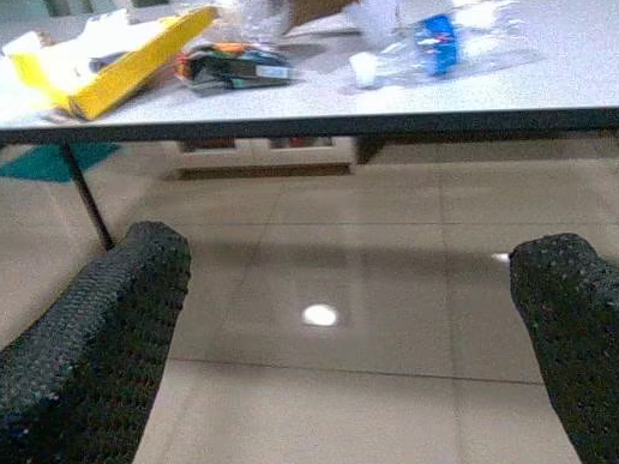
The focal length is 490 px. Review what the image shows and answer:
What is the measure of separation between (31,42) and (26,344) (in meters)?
0.723

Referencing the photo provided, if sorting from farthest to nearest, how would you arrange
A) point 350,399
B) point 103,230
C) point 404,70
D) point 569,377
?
point 103,230
point 350,399
point 404,70
point 569,377

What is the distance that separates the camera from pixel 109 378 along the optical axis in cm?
6.8

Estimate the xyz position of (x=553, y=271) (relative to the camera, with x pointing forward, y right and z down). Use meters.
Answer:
(0.080, 0.041, 0.007)

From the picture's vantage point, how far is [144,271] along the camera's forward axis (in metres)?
0.079

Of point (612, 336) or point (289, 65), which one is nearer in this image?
point (612, 336)

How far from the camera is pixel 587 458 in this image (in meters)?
0.081

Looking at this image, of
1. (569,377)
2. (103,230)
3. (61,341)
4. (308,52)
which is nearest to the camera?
(61,341)

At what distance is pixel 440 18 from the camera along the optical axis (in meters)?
0.418

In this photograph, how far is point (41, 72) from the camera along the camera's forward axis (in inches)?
18.47

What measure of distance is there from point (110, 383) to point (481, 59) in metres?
0.458

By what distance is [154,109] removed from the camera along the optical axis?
0.470 metres

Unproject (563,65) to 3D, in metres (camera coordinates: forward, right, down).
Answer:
(0.413, 0.222, -0.146)

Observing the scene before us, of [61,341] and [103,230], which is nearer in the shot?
[61,341]

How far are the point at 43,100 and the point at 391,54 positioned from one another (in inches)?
14.38

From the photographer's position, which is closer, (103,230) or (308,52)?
(308,52)

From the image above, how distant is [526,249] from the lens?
10.0 centimetres

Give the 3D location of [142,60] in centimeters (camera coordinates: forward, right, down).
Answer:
(47.9, -16.7, -17.1)

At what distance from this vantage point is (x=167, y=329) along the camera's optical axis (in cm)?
8.9

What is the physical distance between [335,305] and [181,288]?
3.320 feet

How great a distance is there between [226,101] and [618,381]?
43.4 cm

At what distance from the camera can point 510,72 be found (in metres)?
0.415

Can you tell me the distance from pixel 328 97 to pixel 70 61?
0.272 m
